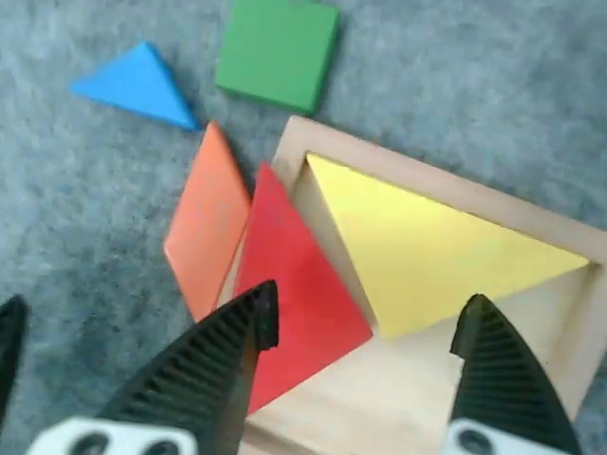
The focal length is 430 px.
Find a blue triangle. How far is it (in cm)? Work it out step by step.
Pixel: (137, 84)
Endpoints: (133, 111), (154, 46)
Apparent size = sqrt((154 - 133)^2 + (111 - 46)^2) = 68 px
True size ≈ 2.4 cm
Depth = focal length * true size / apparent size = 430 * 2.4 / 68 = 15.2 cm
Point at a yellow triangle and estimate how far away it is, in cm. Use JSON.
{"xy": [417, 261], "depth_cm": 14.6}
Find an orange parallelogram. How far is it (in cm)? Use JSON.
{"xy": [210, 223], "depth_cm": 15.3}
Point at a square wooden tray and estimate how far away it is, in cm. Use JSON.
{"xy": [408, 170], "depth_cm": 14.5}
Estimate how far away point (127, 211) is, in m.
0.166
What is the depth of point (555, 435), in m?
0.074
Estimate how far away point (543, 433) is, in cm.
7.5
